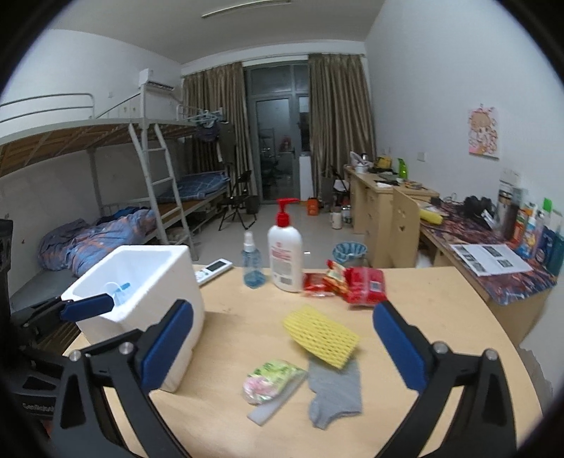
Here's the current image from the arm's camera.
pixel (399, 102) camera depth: 183.4 centimeters.
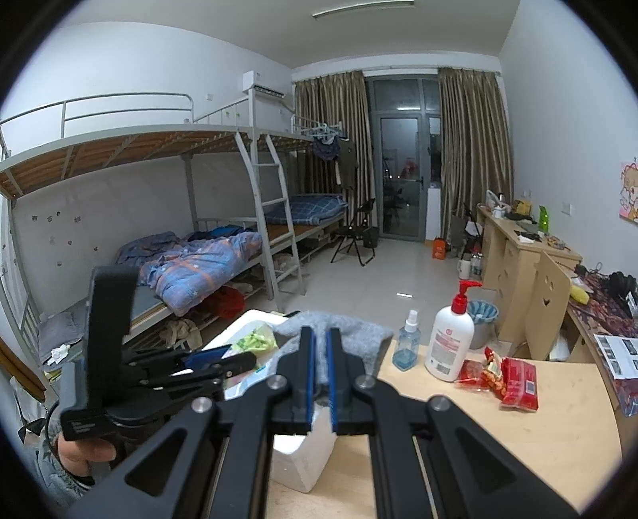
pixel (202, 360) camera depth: 19.2 centimeters.
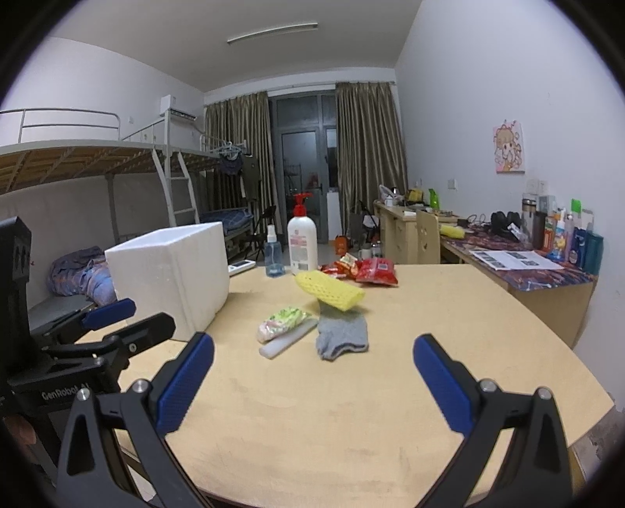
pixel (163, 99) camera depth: 228.1 centimeters.
